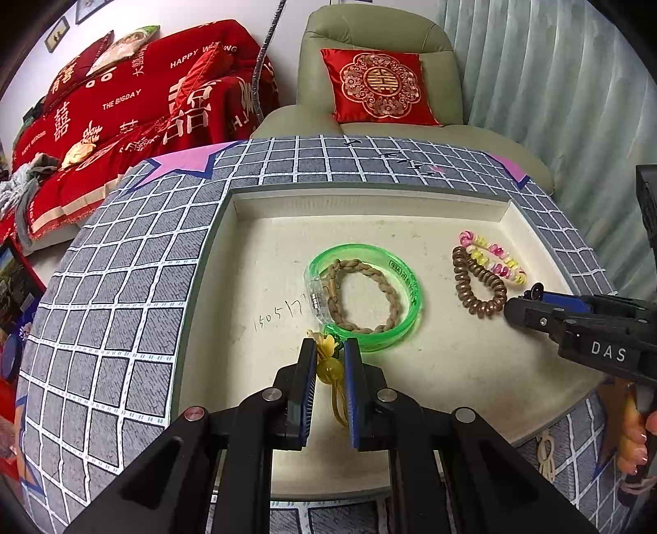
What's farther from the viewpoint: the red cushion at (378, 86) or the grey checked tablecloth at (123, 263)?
The red cushion.
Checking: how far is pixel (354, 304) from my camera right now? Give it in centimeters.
16.6 cm.
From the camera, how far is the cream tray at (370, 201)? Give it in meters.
0.217 m.
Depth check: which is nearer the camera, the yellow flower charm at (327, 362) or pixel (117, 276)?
The yellow flower charm at (327, 362).
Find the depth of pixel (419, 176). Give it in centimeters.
29.2 cm.
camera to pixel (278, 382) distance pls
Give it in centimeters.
8.5 cm.
